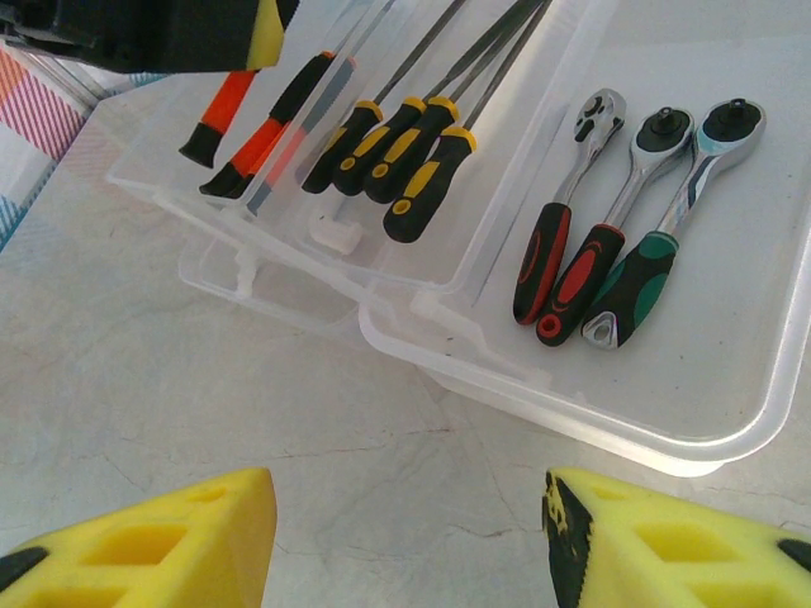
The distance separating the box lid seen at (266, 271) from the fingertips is 30.2 cm.
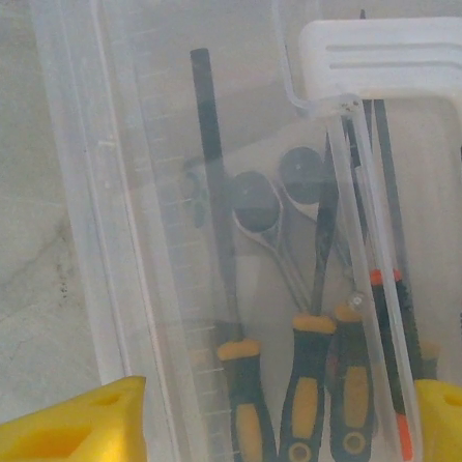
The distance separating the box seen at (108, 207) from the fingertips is 16.1 cm.
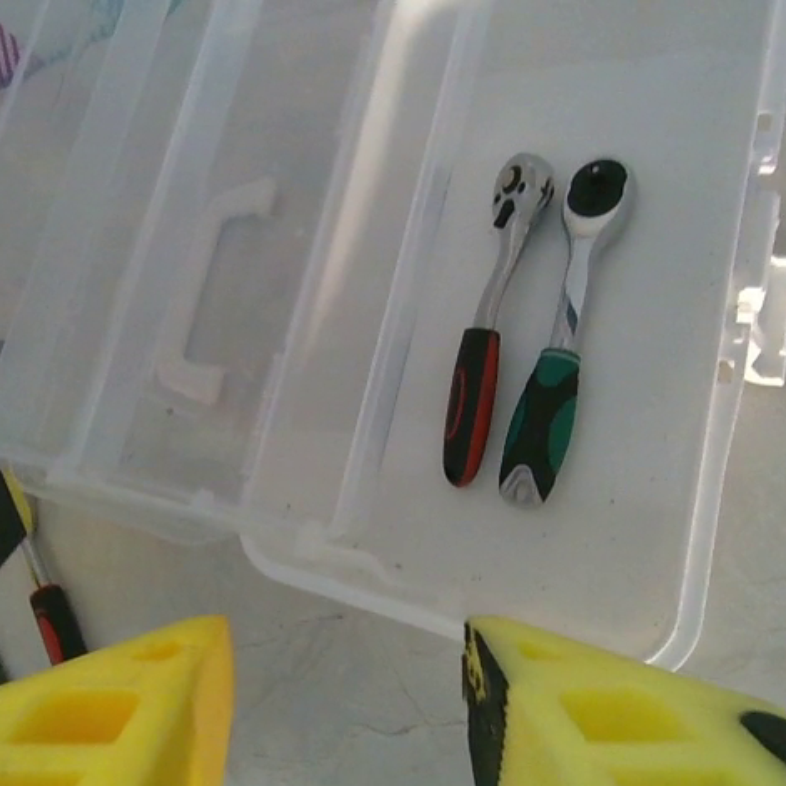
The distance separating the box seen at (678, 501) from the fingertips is 19.6 cm.
